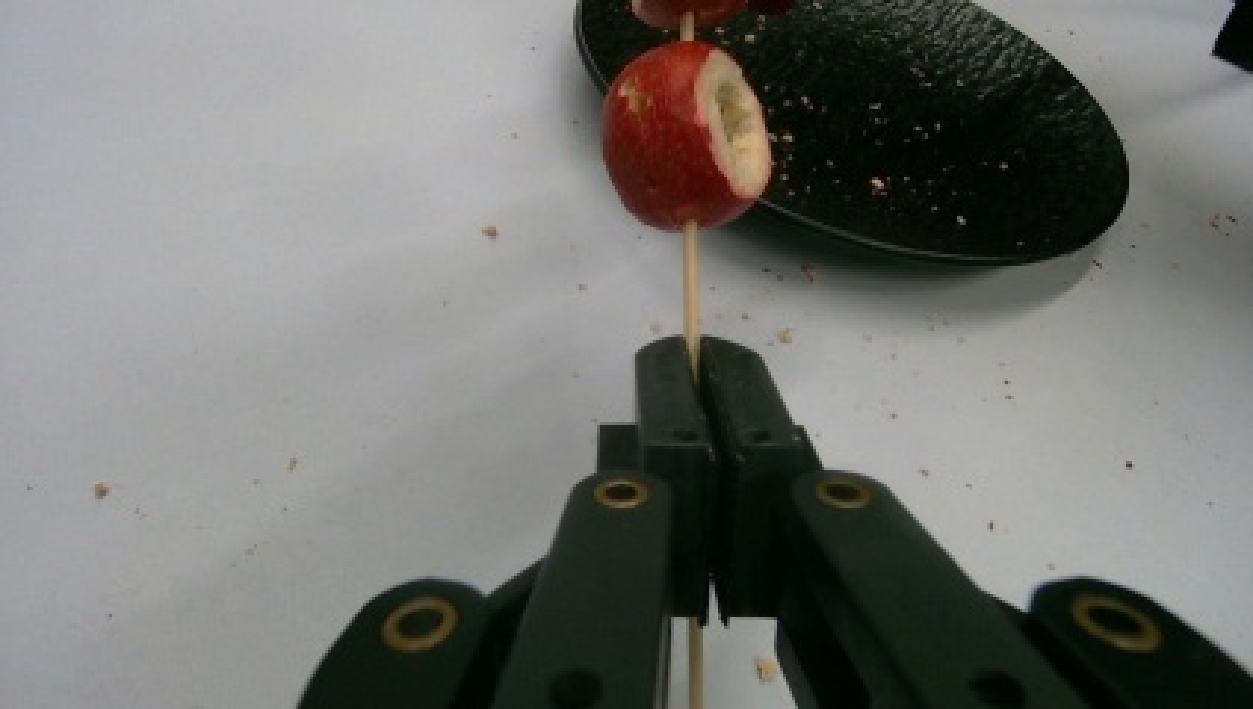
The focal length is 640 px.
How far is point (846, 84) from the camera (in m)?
0.257
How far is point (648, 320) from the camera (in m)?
0.176
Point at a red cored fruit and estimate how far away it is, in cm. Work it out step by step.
Pixel: (690, 166)
Opposite edges: (644, 58), (724, 219)
Apparent span = sqrt((724 - 644)**2 + (219 - 58)**2) = 180 px
Actual span ~ 2.4 cm
Depth = focal length * actual span / apparent span = 640 * 2.4 / 180 = 8.5 cm
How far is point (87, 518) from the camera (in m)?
0.123
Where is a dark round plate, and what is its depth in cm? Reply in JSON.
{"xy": [950, 161], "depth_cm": 23.3}
